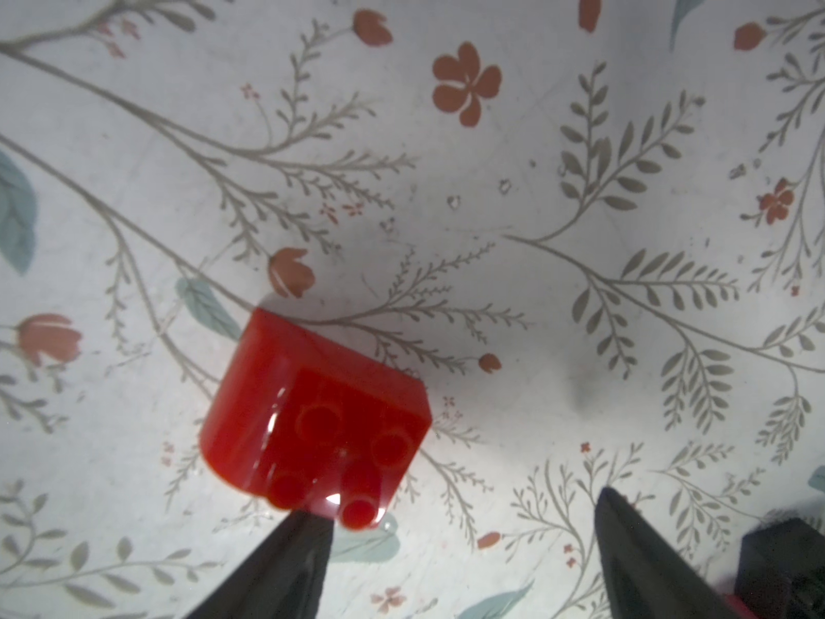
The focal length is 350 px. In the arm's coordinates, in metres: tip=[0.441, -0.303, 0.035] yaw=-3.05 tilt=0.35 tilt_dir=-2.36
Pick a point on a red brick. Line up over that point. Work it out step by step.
Red brick: at (315, 419)
Where the gripper would land: (446, 467)
Offset right in the picture: about -0.033 m
Offset up in the picture: about 0.034 m
Picture right, in the arm's axes = (cos(yaw), sin(yaw)) = (cos(-3.05), sin(-3.05)) = (-0.996, -0.091)
Picture up, in the arm's axes = (-sin(yaw), cos(yaw)) = (0.091, -0.996)
Move = offset right * picture right + offset up * picture up = -0.033 * (-0.996, -0.091) + 0.034 * (0.091, -0.996) = (0.036, -0.031) m
New position = tip + move = (0.441, -0.303) + (0.036, -0.031) = (0.477, -0.334) m
Length of the move = sqrt(0.036^2 + (-0.031)^2) = 0.048 m
Already lined up (within 0.02 m)? 0.048 >= 0.02, so no
